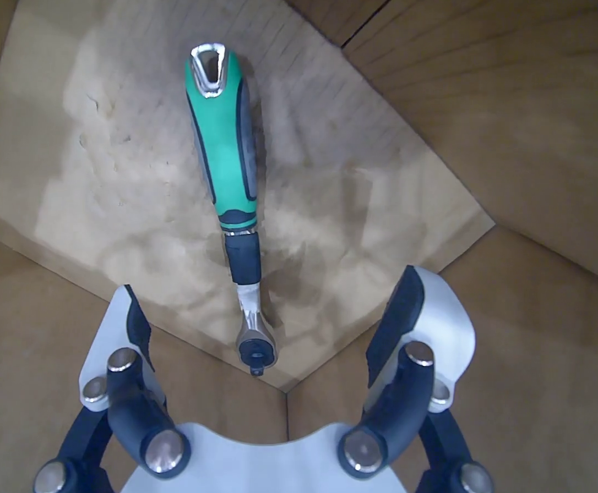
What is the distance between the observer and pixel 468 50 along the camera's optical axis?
2.71 inches

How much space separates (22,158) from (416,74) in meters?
0.207

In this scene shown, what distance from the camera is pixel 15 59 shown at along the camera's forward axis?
115 mm

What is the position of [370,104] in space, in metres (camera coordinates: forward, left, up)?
(0.140, -0.036, 0.072)

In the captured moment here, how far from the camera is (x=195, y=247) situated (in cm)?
17.0

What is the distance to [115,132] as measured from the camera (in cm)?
13.5

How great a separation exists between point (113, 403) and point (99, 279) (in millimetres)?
146

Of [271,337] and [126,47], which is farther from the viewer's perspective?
[271,337]

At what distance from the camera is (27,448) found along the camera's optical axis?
100mm

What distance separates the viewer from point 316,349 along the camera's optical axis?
0.220 metres

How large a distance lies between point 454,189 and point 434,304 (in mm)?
106

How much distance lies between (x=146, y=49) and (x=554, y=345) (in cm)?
23.5

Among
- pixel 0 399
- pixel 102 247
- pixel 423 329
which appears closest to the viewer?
pixel 423 329

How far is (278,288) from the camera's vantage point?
0.189 meters

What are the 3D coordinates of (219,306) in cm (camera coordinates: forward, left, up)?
(19.2, 6.0, -4.8)

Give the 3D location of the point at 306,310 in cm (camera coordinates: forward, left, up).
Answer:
(20.0, -0.5, -5.1)

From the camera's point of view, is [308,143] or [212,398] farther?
[212,398]

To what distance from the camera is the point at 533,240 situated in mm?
154

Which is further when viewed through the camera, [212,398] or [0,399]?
[212,398]

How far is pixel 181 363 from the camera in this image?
190 millimetres

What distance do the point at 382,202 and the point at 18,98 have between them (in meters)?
0.212

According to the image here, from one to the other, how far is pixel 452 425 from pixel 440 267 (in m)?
0.130

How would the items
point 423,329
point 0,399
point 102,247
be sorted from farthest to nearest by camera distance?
point 102,247
point 0,399
point 423,329
